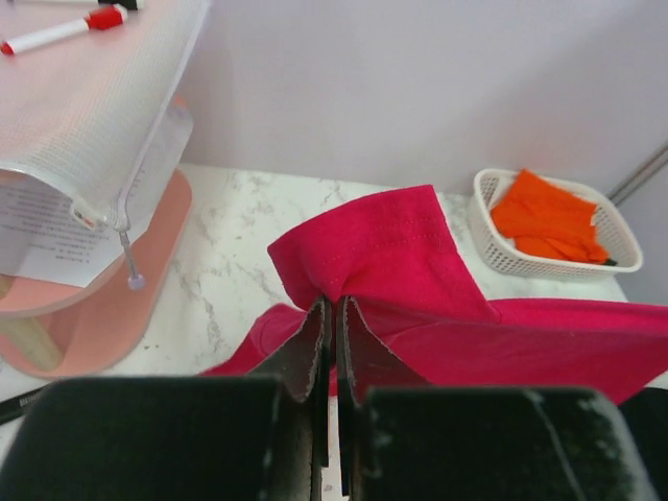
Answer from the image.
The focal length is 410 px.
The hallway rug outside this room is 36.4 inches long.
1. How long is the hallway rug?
The hallway rug is 36.4 inches long.
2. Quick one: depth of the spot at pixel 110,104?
32.0 cm
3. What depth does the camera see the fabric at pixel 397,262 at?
15.5 cm
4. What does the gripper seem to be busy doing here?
It seems to be handling a pinkish-red cloth, perhaps to fold it or move it.
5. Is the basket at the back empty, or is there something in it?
It isn't empty; there is a bright orange cloth inside.
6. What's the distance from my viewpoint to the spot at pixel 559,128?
79.9 cm
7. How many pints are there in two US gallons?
16 pints
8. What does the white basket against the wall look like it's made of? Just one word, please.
Plastic
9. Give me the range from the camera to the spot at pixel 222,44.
60.8 cm
